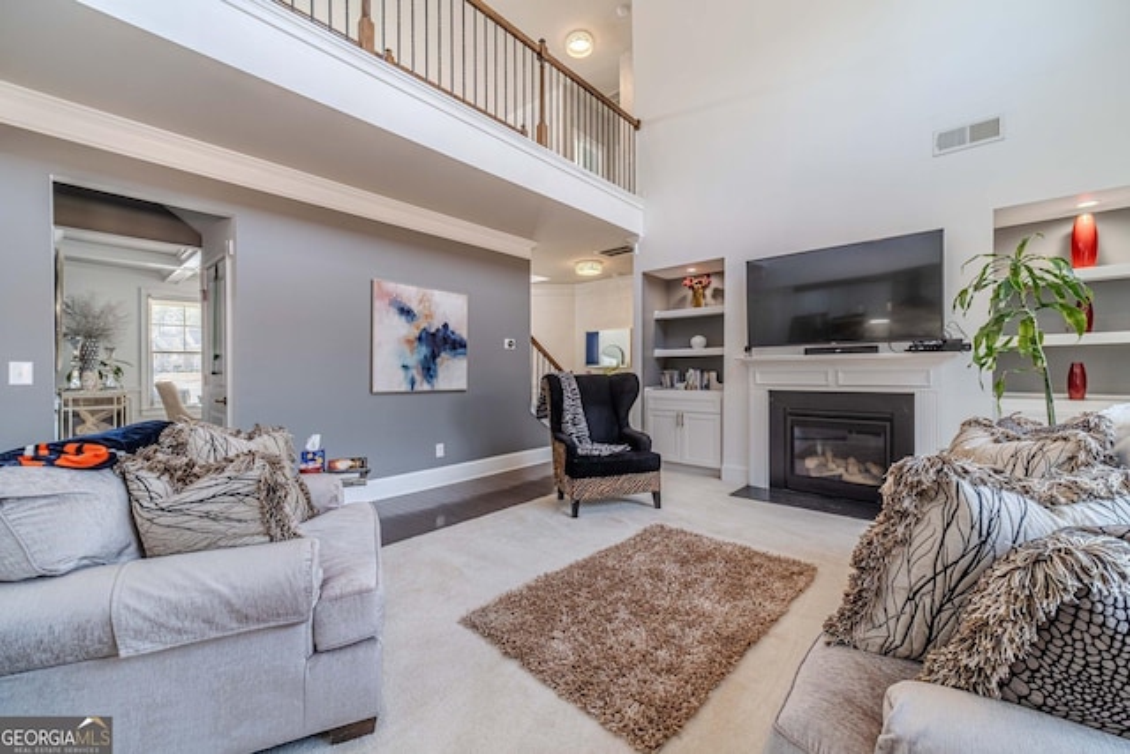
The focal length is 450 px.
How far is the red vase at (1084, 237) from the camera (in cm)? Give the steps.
Edges: (1084, 212), (1084, 268)
Actual span ≈ 36.9 cm
Span in the image = 268 − 212 = 56 px
Depth = focal length × actual span ÷ span in the image = 450 × 36.9 ÷ 56 = 296.5 cm
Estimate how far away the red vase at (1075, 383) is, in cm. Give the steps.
Edges: (1077, 361), (1077, 400)
Actual span ≈ 25.5 cm
Span in the image = 400 − 361 = 39 px
Depth = focal length × actual span ÷ span in the image = 450 × 25.5 ÷ 39 = 294.2 cm
